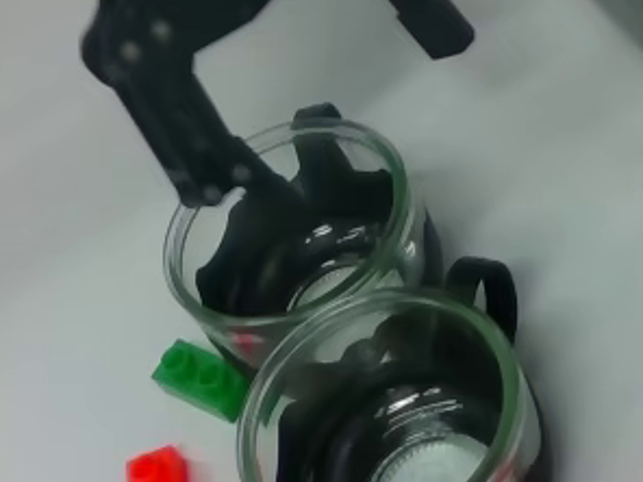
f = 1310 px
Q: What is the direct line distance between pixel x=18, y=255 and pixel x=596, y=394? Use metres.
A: about 0.231 m
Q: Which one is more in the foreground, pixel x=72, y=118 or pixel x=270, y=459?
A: pixel x=270, y=459
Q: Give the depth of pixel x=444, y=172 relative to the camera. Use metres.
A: about 0.427 m
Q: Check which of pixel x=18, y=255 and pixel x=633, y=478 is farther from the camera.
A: pixel x=18, y=255
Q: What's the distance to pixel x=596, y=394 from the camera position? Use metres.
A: about 0.355 m
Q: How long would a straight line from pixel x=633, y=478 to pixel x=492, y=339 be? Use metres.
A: about 0.054 m
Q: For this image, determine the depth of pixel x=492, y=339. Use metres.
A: about 0.325 m
